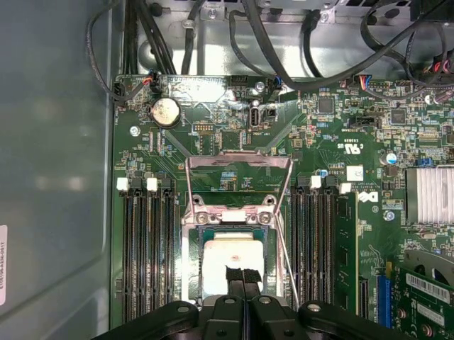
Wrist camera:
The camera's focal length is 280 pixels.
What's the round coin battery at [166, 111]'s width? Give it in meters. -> 0.021 m
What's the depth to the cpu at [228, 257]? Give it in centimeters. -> 19.8 cm
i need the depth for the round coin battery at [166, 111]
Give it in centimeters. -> 20.9 cm
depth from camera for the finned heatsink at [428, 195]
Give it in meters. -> 0.208 m
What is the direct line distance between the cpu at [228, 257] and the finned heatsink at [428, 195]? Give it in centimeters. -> 15.6 cm
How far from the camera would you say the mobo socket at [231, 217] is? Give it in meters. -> 0.208 m
